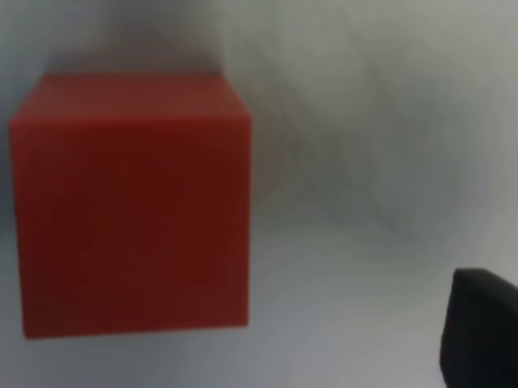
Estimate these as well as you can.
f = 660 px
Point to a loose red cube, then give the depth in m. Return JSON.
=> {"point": [129, 204], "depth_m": 0.113}
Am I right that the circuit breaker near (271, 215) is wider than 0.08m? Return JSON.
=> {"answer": null}
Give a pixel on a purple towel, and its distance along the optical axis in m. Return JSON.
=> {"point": null, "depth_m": null}
